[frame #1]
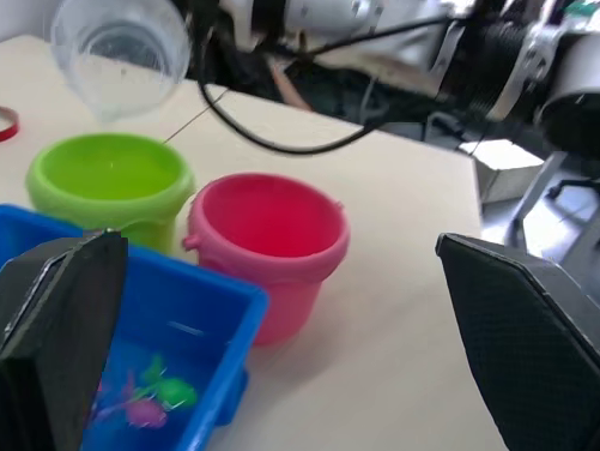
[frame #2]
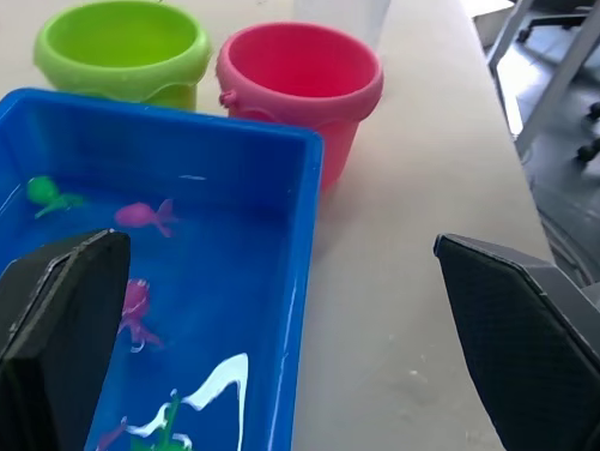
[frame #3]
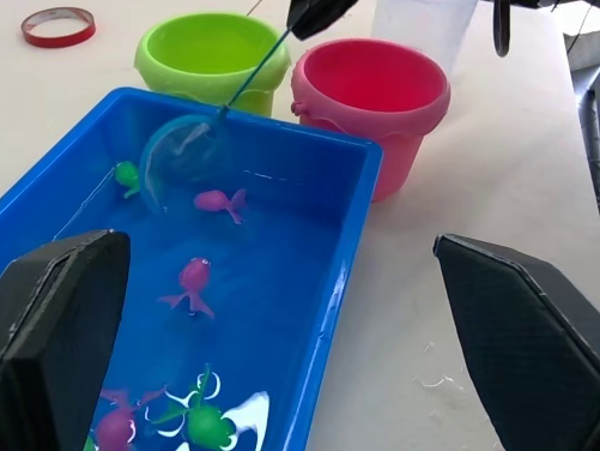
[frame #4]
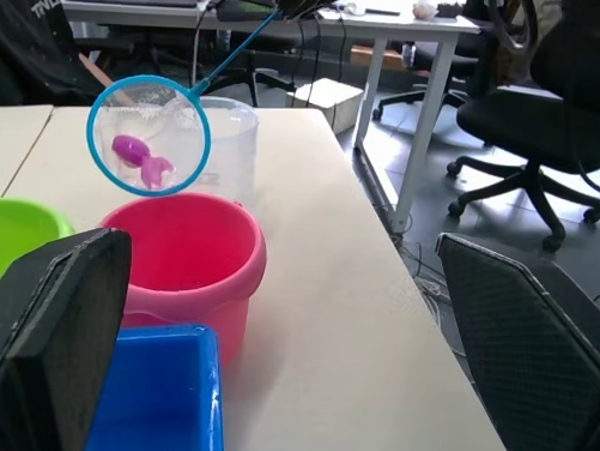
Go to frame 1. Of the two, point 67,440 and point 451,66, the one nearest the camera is point 67,440.
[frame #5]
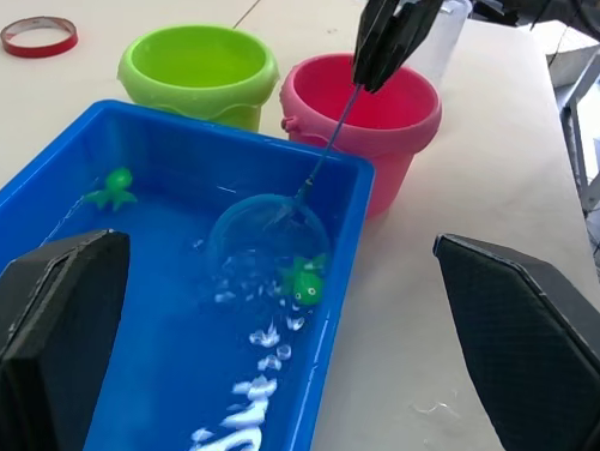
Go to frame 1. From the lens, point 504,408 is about 7.9 cm away.
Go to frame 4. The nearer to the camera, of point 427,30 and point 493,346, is point 493,346.
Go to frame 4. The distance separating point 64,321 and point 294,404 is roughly 26.9 cm.
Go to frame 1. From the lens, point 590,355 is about 6.3 cm away.
